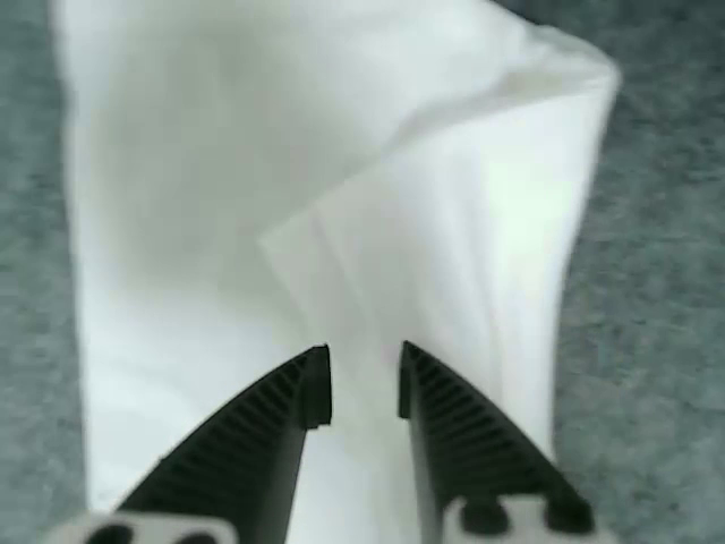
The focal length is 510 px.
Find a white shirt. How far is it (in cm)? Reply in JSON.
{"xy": [340, 170], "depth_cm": 14.4}
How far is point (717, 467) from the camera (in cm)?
15.3
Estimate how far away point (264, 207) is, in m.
0.150
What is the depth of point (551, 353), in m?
0.150
